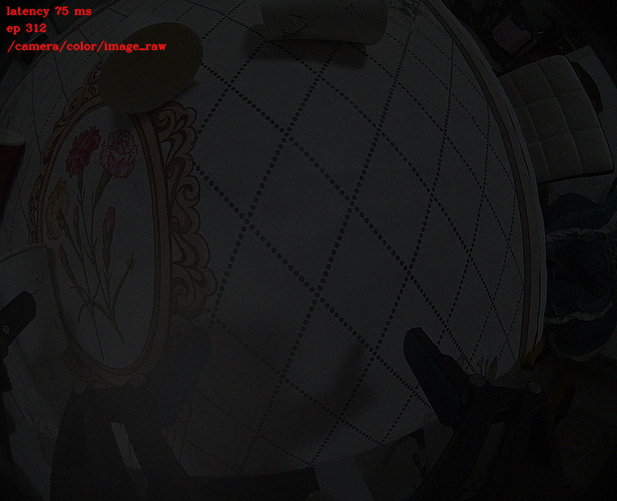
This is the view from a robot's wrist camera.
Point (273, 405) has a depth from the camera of 15.4 centimeters.
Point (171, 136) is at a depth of 13.1 centimeters.
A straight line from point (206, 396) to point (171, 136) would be 19.0 centimeters long.
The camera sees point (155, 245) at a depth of 13.5 centimeters.
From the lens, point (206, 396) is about 14.6 centimeters away.
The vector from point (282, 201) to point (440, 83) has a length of 20.5 centimeters.
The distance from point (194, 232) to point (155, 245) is 3.1 centimeters.
